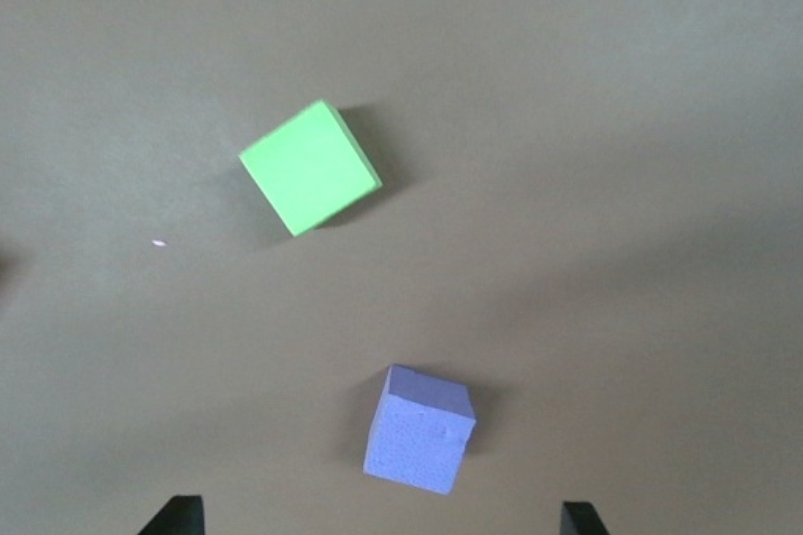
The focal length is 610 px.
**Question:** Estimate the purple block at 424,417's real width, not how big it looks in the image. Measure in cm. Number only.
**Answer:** 6.3

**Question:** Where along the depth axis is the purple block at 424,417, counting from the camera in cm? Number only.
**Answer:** 39.6

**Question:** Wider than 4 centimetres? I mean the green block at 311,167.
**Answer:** Yes

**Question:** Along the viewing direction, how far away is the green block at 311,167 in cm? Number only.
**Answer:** 36.1

